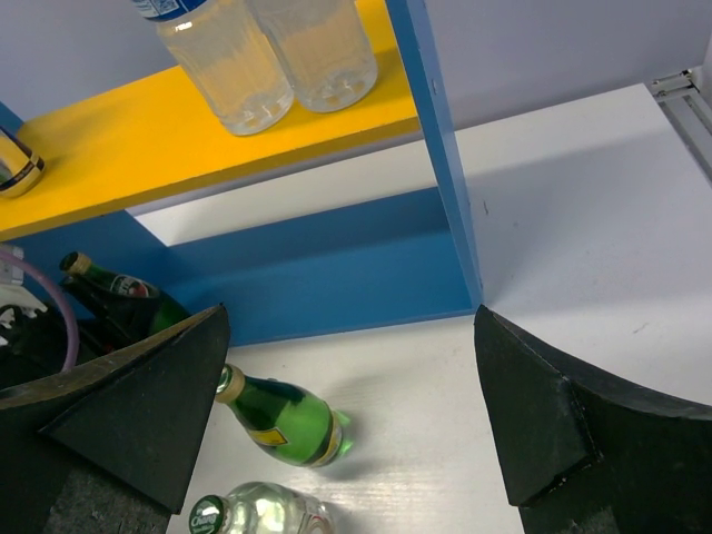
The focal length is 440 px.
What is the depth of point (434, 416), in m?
0.440
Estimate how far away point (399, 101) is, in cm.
29.4
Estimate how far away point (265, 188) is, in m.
0.743
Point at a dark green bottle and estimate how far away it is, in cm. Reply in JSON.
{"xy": [295, 427], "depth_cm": 38.0}
